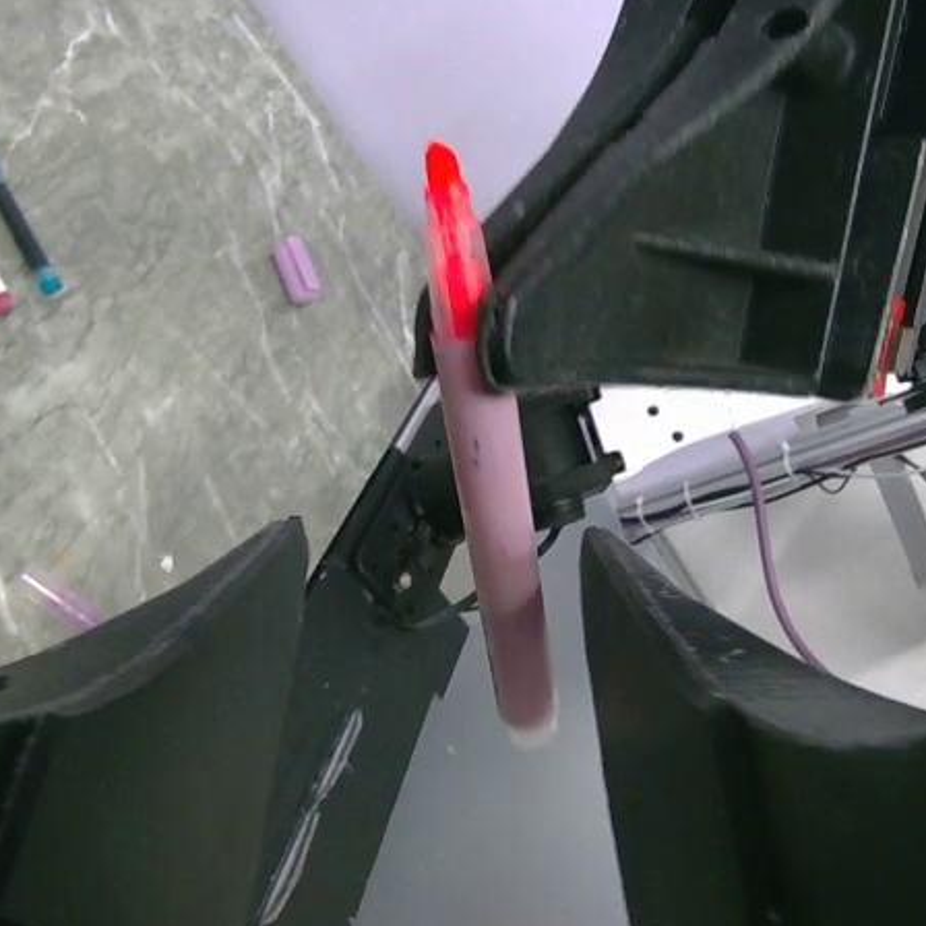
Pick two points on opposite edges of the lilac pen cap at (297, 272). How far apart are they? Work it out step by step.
Actual size ≈ 4.6 cm
Endpoints: (286, 239), (308, 304)
Apparent size = √((308 − 286)² + (304 − 239)²) = 69 px
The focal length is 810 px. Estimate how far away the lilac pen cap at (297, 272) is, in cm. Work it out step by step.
Depth = focal length × actual size / apparent size = 810 × 4.6 / 69 = 54.0 cm
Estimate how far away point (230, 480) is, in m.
0.455
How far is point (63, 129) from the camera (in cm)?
44.5
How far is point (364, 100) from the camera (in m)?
0.728
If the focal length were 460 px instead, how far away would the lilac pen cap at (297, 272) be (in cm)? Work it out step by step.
Depth = focal length × actual size / apparent size = 460 × 4.6 / 69 = 30.7 cm
